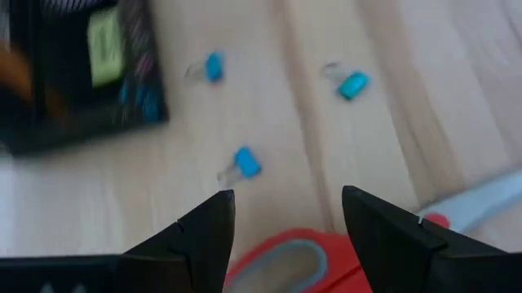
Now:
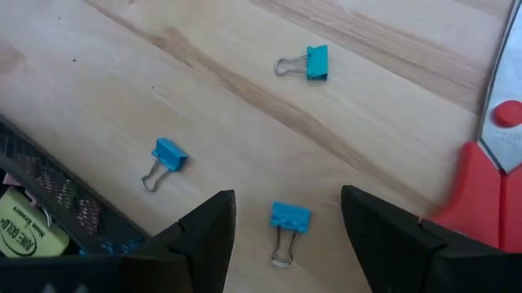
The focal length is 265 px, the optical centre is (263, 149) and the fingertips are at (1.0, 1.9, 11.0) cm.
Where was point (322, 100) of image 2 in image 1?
[334, 112]
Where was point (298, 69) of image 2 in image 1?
[339, 79]
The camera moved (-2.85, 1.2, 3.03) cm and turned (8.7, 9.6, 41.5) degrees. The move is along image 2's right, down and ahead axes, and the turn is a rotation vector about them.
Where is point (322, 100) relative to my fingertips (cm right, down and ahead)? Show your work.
Same point in image 1: (334, 112)
Lens distortion: small
Corrected for the turn = (334, 112) rotated by (-8.7, -9.6, -41.5) degrees = (264, 129)
Disparity in x = 264 - 322 = -58 px
Pixels from centre = 264 - 263 = 1 px
Depth = (focal length × move right - pixels from centre × move ahead) / disparity = (265 × (-2.85) - 1 × 3.03) / (-58) = (-755.25 - 3.03) / (-58) = -758.28 / (-58) = 13.1 cm
Right of the camera = (x - centre x) × depth / focal length = (322 - 263) × 13.1 / 265 = 2.9 cm
Down from the camera = (y - centre y) × depth / focal length = (100 - 149) × 13.1 / 265 = -2.4 cm
From the fingertips = (right, down, depth) - fingertips = (2.9, -2.4, 13.1) - (1.0, 1.9, 11.0) = (1.9, -4.3, 2.1) cm
Between the fingers? no
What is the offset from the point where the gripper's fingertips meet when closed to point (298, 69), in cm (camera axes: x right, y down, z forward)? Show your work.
Same point in image 1: (339, 79)
Lens distortion: small
Corrected for the turn = (339, 79) rotated by (-8.7, -9.6, -41.5) degrees = (247, 103)
Disparity in x = 247 - 298 = -51 px
Pixels from centre = 247 - 263 = -16 px
Depth = (focal length × move right - pixels from centre × move ahead) / disparity = (265 × (-2.85) - (-16) × 3.03) / (-51) = (-755.25 - (-48.48)) / (-51) = -706.77 / (-51) = 13.9 cm
Right of the camera = (x - centre x) × depth / focal length = (298 - 263) × 13.9 / 265 = 1.8 cm
Down from the camera = (y - centre y) × depth / focal length = (69 - 149) × 13.9 / 265 = -4.2 cm
From the fingertips = (right, down, depth) - fingertips = (1.8, -4.2, 13.9) - (1.0, 1.9, 11.0) = (0.8, -6.1, 2.9) cm
Between the fingers? no
